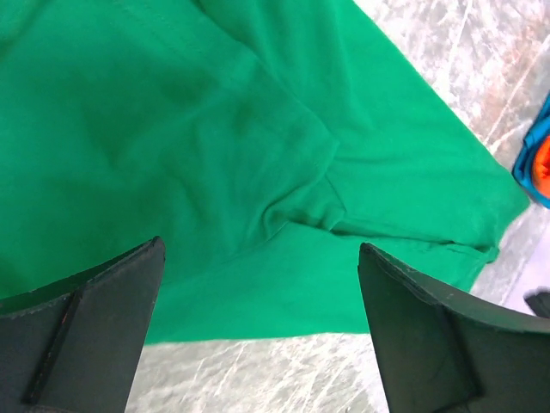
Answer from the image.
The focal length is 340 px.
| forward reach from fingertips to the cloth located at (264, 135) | 3.2 in |
